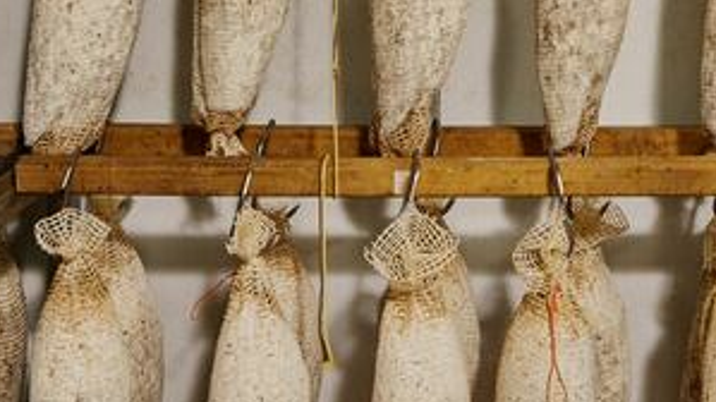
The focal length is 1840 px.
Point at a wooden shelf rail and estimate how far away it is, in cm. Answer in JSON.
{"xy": [389, 175], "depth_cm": 173.4}
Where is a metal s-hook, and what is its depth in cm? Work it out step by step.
Location: (250, 173)
Edges: (228, 240), (269, 120)
Span in pixels = √((269 − 228)² + (240 − 120)²) = 127 px
Actual span ≈ 11.9 cm
Depth = focal length × actual span / span in pixels = 1840 × 11.9 / 127 = 172.4 cm
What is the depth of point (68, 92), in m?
1.755
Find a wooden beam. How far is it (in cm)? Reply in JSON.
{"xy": [358, 144], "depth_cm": 186.4}
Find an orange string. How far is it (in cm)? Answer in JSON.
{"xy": [554, 355], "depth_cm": 170.4}
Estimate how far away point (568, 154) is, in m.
1.792
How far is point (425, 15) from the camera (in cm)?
173.1
